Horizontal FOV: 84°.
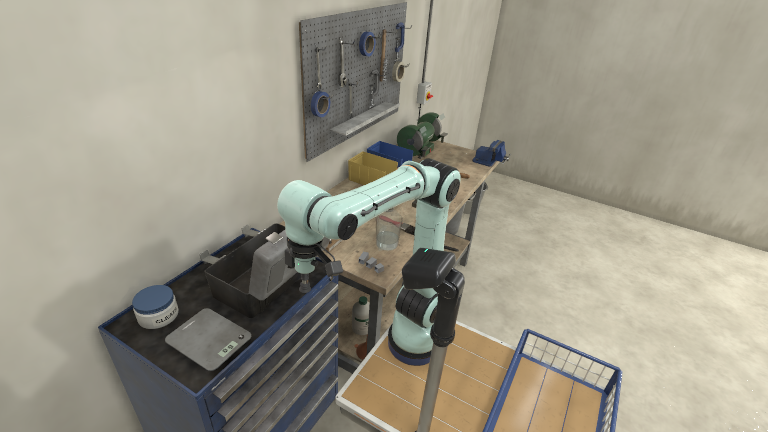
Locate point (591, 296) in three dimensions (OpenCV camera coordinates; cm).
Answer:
(148.8, 57.7, 306.0)

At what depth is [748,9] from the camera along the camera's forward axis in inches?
119.98

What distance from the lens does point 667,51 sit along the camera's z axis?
11.123ft

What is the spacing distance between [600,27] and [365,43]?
2510mm

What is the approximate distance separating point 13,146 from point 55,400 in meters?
0.81

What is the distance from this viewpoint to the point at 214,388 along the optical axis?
49.08 inches

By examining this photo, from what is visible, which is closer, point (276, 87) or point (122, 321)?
point (122, 321)

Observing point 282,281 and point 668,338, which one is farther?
point 668,338

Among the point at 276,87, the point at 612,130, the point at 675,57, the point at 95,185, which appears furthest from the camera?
the point at 612,130

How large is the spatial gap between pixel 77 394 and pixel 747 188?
4614mm

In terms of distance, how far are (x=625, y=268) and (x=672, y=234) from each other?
0.85 m

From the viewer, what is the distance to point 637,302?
303.7cm

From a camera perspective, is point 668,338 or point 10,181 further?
point 668,338

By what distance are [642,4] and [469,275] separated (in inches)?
99.16

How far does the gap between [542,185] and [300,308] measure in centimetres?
353.4

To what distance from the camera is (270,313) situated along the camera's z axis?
1472 mm

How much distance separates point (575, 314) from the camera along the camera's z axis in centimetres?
290.0

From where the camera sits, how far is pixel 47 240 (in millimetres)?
1154

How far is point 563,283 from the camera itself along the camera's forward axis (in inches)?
124.40

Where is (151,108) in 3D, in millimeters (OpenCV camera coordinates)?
(-702, -325, 1289)

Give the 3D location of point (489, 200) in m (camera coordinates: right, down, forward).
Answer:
(1.016, -0.149, 4.108)

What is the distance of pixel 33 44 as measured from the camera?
0.99 m

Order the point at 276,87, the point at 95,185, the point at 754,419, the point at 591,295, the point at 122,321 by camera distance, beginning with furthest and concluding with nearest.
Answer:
the point at 591,295
the point at 754,419
the point at 276,87
the point at 122,321
the point at 95,185
